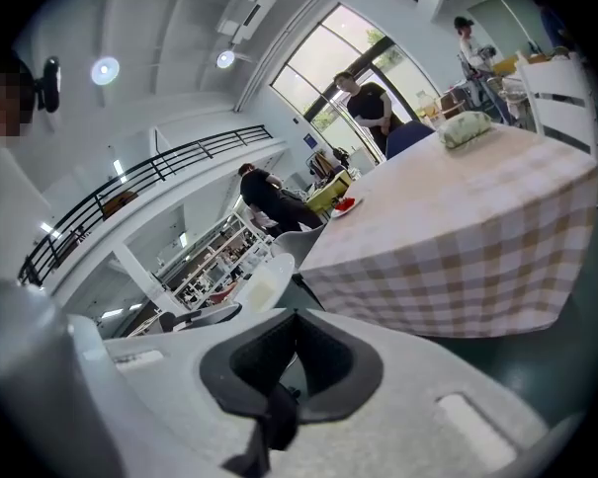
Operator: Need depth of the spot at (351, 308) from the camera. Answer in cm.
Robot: 43.4 centimeters.
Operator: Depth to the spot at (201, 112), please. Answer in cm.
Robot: That's 297.2 centimeters.
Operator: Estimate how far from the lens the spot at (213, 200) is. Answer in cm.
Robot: Approximately 359.9 centimeters.
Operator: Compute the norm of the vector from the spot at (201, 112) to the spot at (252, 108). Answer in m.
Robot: Looks like 1.718 meters.
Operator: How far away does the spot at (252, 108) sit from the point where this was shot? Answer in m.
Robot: Roughly 3.858 meters.
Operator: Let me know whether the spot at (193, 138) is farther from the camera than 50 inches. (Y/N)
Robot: Y
